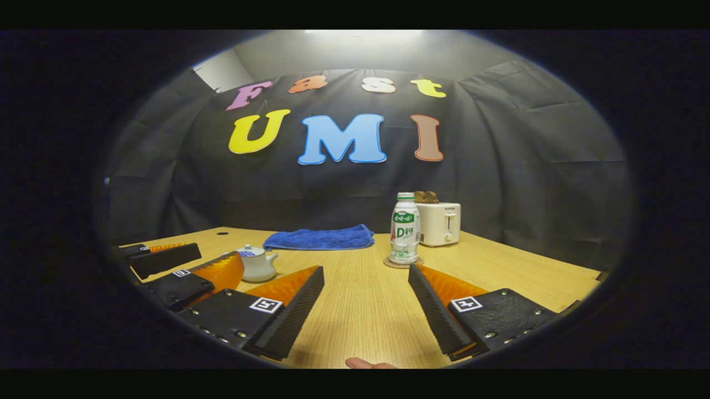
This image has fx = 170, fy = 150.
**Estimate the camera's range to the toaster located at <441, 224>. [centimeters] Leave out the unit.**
46.9

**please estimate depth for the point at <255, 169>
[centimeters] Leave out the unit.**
64.3

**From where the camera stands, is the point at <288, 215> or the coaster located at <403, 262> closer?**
coaster located at <403, 262>

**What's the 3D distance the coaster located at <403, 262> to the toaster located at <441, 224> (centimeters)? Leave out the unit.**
22.4

